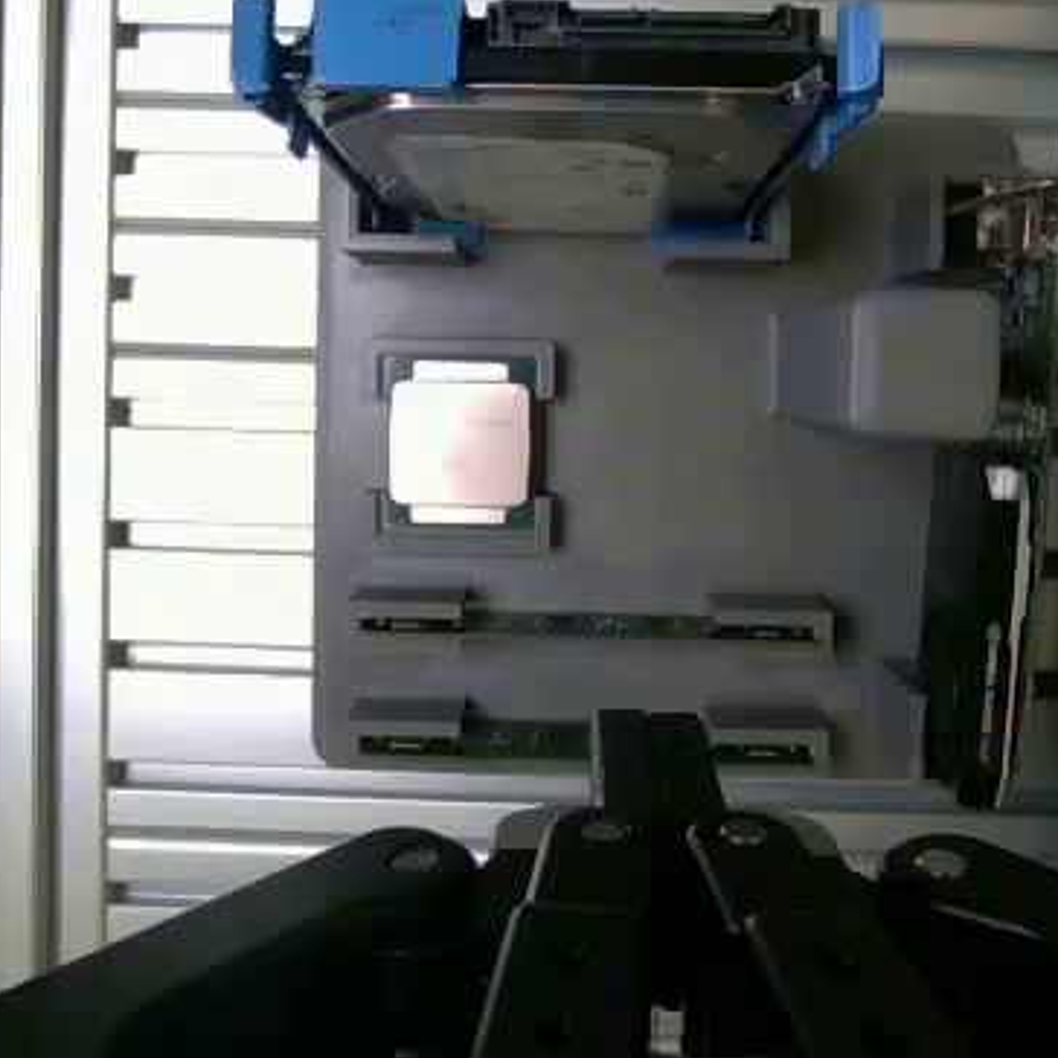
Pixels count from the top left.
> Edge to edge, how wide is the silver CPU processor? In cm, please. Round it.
around 4 centimeters
